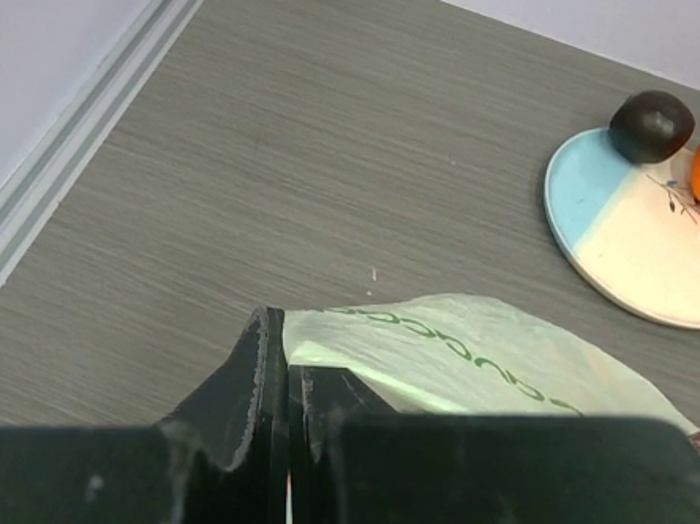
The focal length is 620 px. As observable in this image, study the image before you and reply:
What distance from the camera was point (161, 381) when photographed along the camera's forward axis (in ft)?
1.302

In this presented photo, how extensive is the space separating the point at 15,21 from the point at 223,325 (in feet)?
0.901

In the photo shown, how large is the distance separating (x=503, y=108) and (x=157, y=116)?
325 mm

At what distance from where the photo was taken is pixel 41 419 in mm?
367

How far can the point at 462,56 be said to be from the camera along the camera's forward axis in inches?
25.04

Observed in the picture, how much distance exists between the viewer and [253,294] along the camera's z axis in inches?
17.51

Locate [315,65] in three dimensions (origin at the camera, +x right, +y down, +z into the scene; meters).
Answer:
(-0.034, -0.186, 0.583)

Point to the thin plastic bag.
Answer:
[504, 359]

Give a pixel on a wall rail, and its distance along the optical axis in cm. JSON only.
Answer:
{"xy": [30, 224], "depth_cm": 46.3}

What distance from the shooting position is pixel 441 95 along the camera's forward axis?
0.599 metres

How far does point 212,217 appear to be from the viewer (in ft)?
1.546

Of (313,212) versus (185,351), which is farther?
(313,212)

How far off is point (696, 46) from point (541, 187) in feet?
0.836

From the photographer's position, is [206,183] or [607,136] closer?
[206,183]

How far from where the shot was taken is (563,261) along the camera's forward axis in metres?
0.524

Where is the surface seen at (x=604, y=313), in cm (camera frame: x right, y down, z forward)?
(19.9, 4.0, 50.5)

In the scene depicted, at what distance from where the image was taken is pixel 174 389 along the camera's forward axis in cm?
39.6

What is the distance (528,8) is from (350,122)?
0.260 metres
